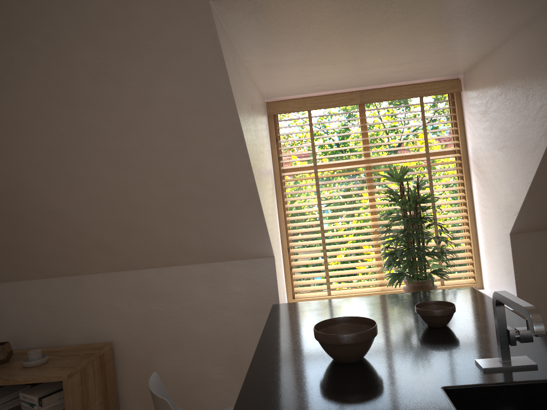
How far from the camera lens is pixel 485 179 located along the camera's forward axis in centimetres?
321

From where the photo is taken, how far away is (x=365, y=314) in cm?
204

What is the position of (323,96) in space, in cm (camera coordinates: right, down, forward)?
(38, -66, 353)

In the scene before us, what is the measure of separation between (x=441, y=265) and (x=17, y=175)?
262cm

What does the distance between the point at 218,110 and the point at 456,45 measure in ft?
4.72

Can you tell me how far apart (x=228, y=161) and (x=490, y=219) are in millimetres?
1919

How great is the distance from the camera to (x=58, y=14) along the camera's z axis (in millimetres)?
1730

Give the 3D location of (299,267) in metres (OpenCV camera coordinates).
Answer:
(0.21, 0.64, 3.68)

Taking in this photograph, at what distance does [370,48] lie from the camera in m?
2.51

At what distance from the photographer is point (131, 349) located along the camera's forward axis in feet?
10.2

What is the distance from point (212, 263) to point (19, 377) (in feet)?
4.01

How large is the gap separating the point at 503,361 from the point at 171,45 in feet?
5.13

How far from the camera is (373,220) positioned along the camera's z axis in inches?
143

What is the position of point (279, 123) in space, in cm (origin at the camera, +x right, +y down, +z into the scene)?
(4, -48, 371)

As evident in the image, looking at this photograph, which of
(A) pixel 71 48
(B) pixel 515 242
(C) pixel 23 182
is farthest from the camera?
(B) pixel 515 242

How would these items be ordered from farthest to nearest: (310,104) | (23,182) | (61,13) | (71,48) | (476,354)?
(310,104), (23,182), (71,48), (61,13), (476,354)

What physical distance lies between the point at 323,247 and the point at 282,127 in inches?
37.4

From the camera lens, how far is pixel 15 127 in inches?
84.3

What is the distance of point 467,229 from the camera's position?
135 inches

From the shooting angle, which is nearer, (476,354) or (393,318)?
(476,354)

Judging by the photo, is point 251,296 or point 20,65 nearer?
point 20,65

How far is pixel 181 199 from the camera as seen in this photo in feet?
8.41

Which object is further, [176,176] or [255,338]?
[255,338]
